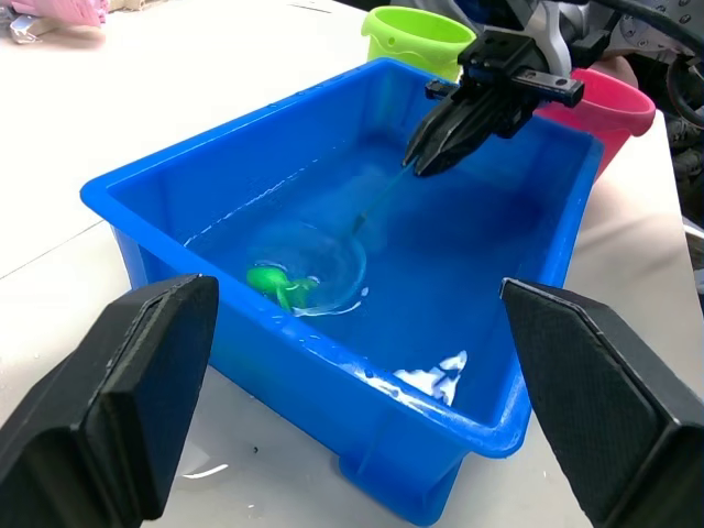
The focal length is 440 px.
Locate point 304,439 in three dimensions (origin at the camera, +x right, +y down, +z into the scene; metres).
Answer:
(-0.019, 0.080, 0.198)

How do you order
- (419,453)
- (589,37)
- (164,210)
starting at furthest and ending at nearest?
(589,37) → (164,210) → (419,453)

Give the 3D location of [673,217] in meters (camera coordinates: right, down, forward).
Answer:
(0.336, -0.048, 0.433)

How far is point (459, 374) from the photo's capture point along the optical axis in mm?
222

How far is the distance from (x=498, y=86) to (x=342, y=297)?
15.9cm

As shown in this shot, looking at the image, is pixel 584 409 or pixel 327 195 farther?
pixel 327 195

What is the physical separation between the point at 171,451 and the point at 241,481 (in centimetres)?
12.7

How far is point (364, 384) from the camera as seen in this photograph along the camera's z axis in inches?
5.30

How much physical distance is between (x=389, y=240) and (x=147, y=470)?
24.1 centimetres

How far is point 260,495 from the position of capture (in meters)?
0.178

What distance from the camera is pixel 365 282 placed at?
0.846 feet

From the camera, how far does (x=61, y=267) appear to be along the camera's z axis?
9.76 inches

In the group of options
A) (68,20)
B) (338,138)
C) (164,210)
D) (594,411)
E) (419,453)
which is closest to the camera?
(594,411)

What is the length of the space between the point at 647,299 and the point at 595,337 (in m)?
0.319

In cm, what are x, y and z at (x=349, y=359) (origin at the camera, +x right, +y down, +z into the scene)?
(0.1, 3.0, 13.9)

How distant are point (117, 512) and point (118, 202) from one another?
0.144 meters

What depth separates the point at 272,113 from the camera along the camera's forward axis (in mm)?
257

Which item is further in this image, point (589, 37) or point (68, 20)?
point (68, 20)

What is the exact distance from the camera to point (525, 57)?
9.85 inches

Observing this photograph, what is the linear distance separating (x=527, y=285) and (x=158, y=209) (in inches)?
7.00

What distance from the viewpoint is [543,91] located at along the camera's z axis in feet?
0.793

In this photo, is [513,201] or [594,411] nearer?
[594,411]

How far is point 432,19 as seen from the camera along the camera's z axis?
47.0 centimetres
